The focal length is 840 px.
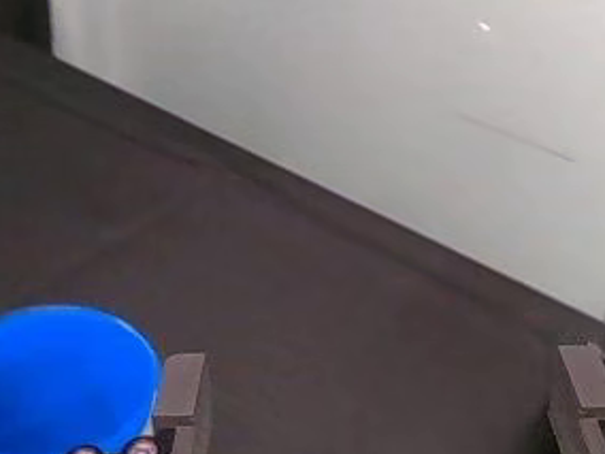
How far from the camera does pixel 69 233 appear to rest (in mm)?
484

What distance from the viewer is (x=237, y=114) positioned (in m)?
0.95

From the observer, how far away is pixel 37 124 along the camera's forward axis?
1.903 ft

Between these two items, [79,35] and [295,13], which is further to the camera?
[79,35]

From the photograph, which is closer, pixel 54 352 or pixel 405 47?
pixel 54 352

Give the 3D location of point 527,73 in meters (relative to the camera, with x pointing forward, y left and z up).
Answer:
(0.708, -0.193, 0.132)

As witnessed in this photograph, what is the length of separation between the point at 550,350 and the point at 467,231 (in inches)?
14.75

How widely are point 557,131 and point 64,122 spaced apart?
0.41m

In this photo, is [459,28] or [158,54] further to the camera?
[158,54]

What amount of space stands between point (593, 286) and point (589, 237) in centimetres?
4.9

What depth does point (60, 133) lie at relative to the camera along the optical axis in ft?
1.89

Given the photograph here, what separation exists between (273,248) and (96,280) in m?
0.10

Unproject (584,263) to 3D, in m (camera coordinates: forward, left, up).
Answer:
(0.747, -0.253, -0.032)

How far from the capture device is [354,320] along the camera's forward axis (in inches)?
17.66

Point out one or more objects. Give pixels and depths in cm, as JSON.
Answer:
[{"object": "blue cup", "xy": [45, 384], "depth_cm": 28.2}]

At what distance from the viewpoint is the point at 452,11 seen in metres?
0.73

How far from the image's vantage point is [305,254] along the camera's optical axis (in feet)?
1.61

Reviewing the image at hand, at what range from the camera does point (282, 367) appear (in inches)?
16.35
